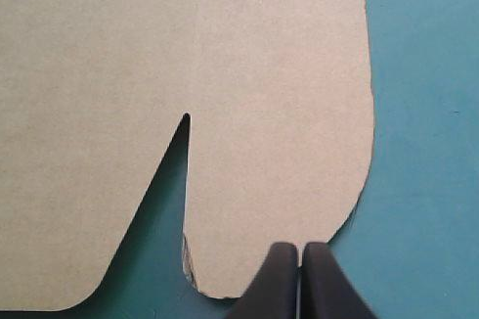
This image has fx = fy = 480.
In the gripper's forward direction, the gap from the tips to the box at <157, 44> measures 0.18 m.
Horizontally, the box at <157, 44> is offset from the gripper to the left.
